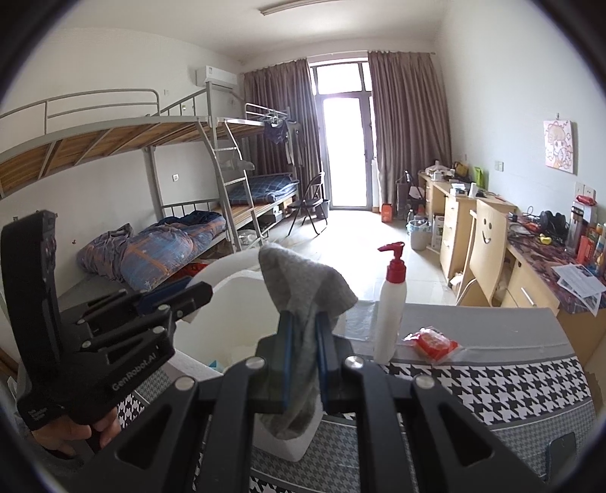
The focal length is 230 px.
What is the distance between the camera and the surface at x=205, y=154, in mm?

From the lens, the surface at x=205, y=154 is about 2868 millimeters away.

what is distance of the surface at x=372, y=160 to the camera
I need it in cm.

Measured from the camera, the surface at x=372, y=160 is 341.1 centimeters away.

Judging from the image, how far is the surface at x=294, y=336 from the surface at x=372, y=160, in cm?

From the surface at x=294, y=336 to the surface at x=372, y=160 it is 384.3 centimeters.

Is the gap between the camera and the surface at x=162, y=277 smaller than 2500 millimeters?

yes

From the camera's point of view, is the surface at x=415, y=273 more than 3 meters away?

no

